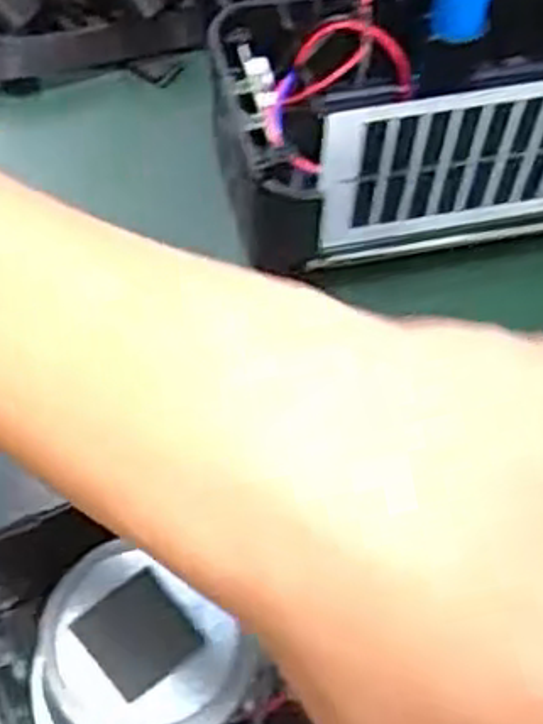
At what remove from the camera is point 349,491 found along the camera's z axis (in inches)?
7.35

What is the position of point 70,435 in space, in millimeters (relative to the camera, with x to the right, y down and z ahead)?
(-36, 13, 199)

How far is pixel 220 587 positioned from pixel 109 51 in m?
0.307

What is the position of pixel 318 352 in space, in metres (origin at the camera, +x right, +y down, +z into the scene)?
(0.008, -0.002, 0.187)

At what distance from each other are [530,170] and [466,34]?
0.195ft

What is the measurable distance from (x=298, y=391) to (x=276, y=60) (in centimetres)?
23.5

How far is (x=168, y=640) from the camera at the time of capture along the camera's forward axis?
0.287 meters

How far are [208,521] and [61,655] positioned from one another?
4.22 inches

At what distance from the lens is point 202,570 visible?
196 mm

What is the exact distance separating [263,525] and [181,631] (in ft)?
0.366

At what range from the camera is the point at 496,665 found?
0.644 feet

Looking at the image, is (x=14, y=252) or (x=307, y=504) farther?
(x=14, y=252)

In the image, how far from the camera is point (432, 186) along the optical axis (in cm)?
36.4

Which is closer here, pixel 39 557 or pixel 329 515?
pixel 329 515

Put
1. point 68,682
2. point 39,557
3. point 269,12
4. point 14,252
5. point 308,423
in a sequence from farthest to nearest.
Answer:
point 269,12 → point 39,557 → point 68,682 → point 14,252 → point 308,423

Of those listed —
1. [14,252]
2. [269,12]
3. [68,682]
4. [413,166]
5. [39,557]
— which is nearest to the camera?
[14,252]

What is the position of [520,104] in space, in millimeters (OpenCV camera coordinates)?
(77, -80, 342)

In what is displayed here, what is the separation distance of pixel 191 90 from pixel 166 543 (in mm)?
301

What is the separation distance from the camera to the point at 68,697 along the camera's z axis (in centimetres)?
27.6

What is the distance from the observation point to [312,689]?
0.209 metres

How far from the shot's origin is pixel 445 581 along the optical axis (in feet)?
0.624

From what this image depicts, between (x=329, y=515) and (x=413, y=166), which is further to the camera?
(x=413, y=166)

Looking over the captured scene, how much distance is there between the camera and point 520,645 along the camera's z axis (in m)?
0.194
